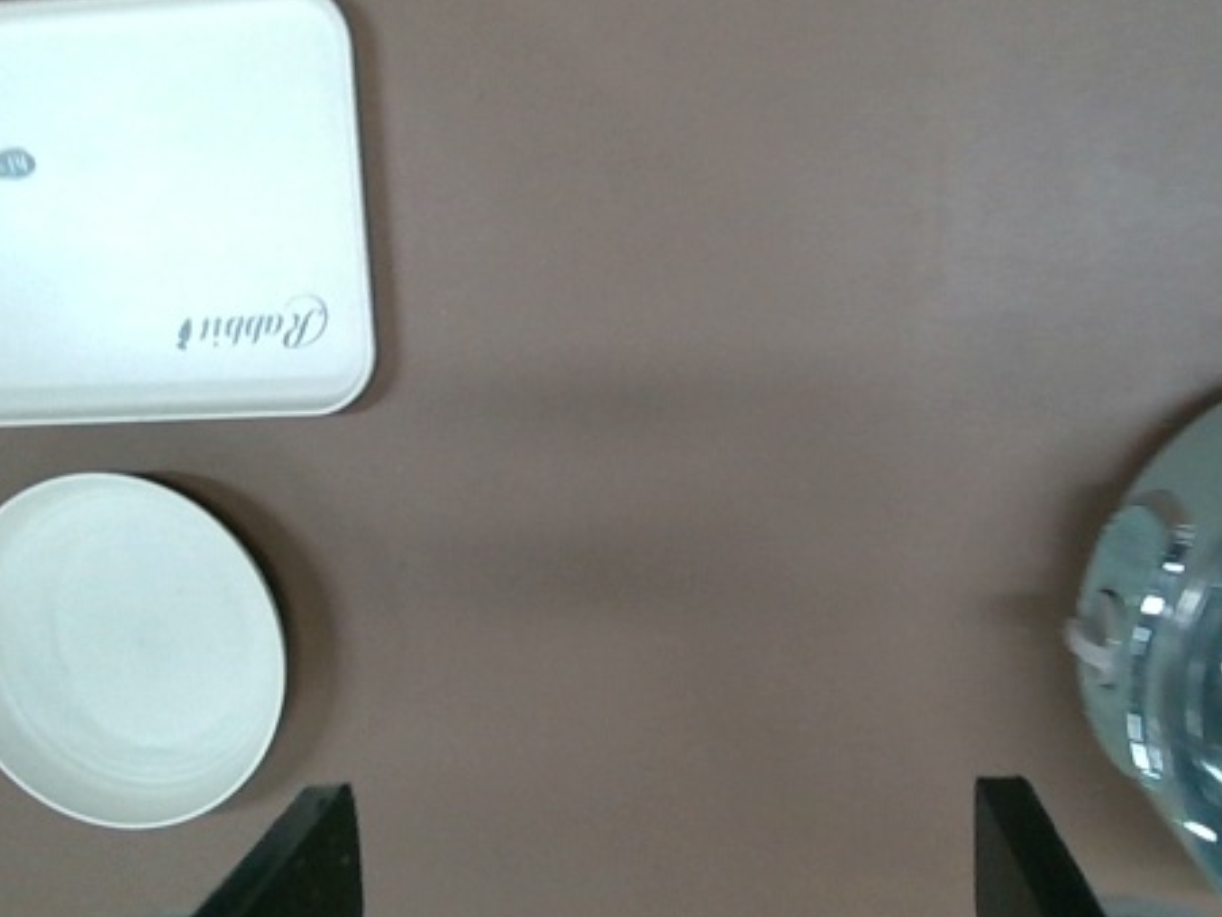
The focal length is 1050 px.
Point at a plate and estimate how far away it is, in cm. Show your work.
Pixel: (114, 618)
Edge pixels: (116, 474), (116, 826)
Size in pixels = 826 − 474 = 352 px
Real size ≈ 20.0 cm
Depth = focal length × real size ÷ size in pixels = 1050 × 20.0 ÷ 352 = 59.7 cm
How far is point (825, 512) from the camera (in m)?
0.527
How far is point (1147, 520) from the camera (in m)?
0.429
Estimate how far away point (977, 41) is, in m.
0.492
